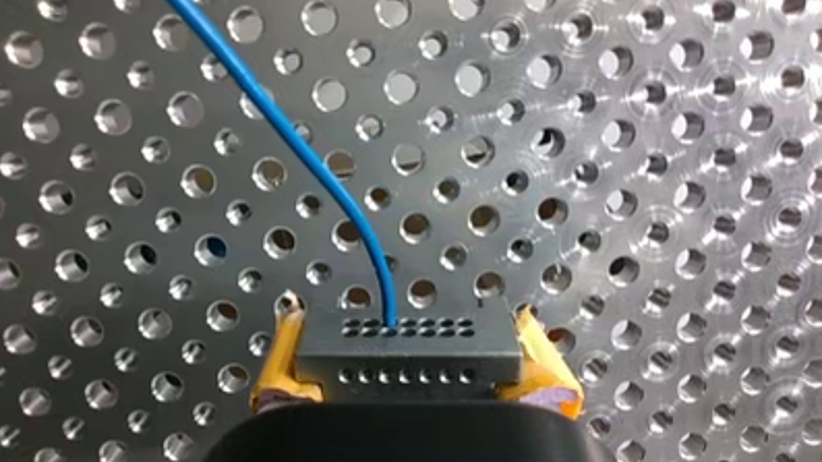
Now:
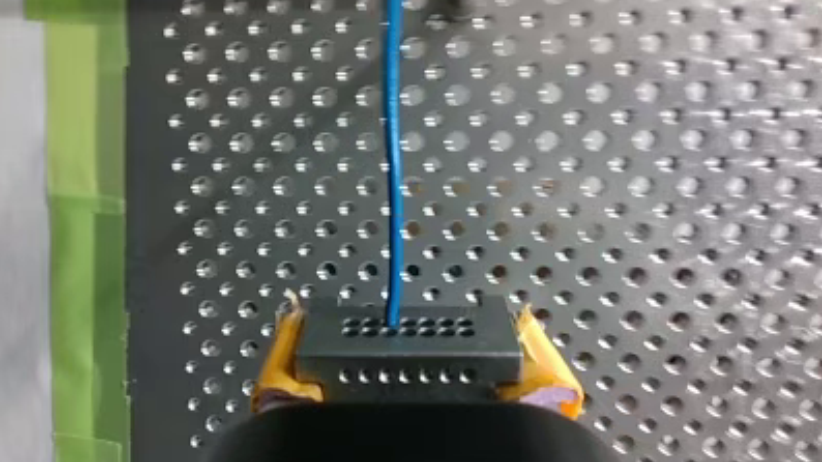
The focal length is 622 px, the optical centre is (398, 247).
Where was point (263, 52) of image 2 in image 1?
out of view
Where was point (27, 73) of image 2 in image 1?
out of view
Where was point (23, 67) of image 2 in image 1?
out of view
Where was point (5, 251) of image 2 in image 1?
out of view
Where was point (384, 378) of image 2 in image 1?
moved
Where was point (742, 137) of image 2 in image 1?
out of view
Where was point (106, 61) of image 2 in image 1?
out of view
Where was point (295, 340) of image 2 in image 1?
on the gripper
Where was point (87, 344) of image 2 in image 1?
out of view
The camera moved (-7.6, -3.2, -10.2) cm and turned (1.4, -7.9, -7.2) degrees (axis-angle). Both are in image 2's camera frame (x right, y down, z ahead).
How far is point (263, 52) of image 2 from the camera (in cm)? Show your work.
Same point in image 1: out of view, so can't triangulate
Depth ≈ 28.2 cm
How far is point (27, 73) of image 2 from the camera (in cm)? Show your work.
Same point in image 1: out of view, so can't triangulate
Depth ≈ 29.9 cm
